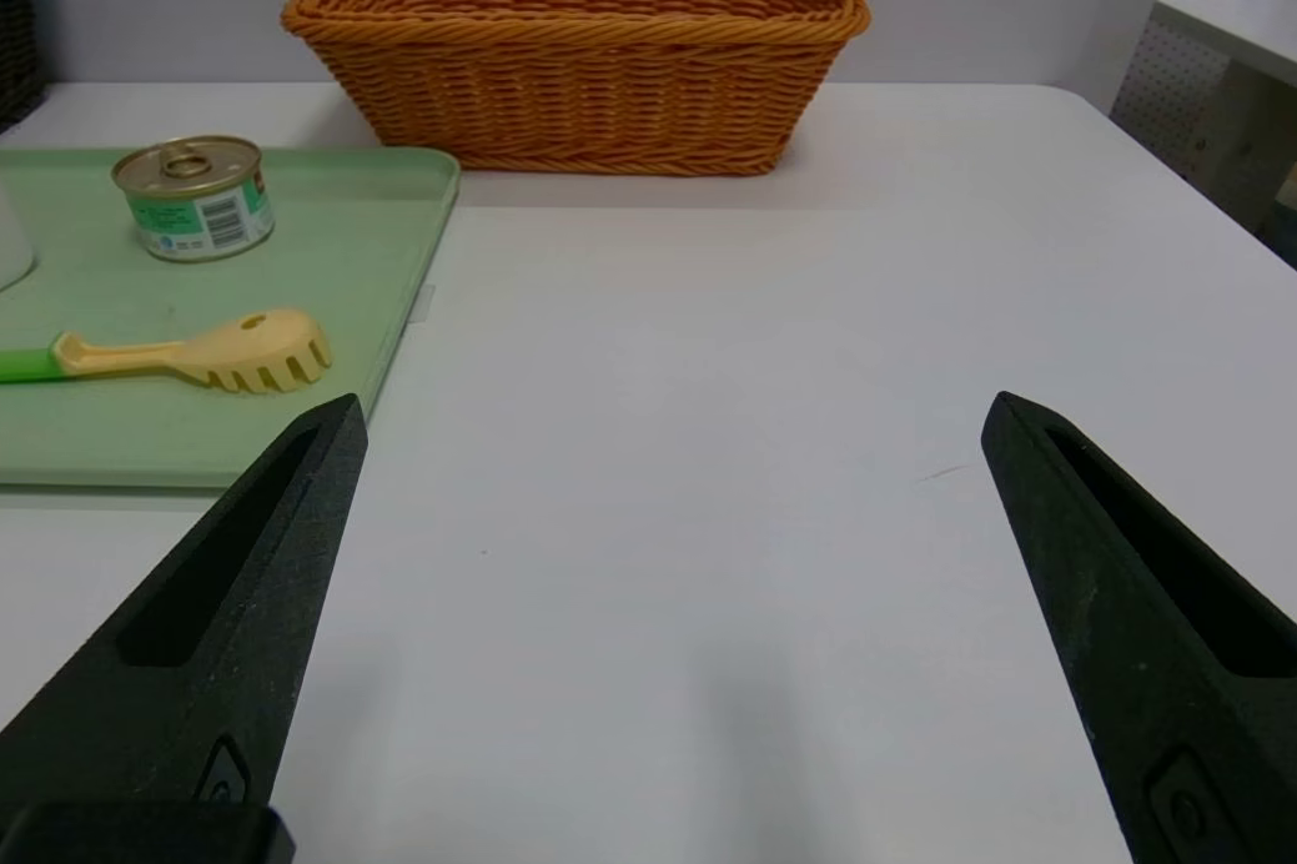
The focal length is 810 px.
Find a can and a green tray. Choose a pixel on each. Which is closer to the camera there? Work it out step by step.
Can: at (187, 179), depth ≈ 37.0 cm
Green tray: at (121, 432), depth ≈ 28.8 cm
Compare the depths: 28.8 < 37.0
Answer: green tray
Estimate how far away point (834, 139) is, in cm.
49.0
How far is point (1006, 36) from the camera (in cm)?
54.7
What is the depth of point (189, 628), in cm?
8.2
